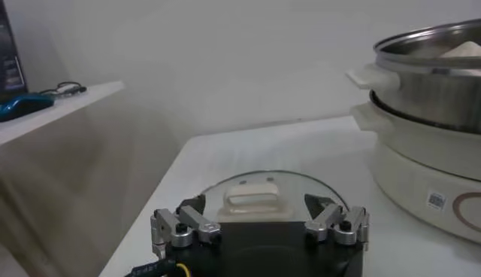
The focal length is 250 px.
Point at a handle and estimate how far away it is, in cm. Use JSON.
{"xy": [373, 78], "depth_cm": 31.3}
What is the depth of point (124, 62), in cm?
72.8
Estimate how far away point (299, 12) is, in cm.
61.5
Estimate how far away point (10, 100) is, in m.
0.434
